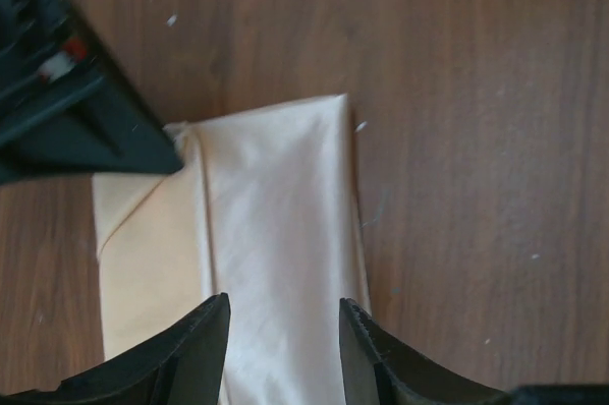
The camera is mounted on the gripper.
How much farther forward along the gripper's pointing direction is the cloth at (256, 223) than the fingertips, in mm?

About 84 millimeters

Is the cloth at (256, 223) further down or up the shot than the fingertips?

Up

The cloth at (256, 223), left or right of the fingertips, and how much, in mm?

Left by 20 millimeters

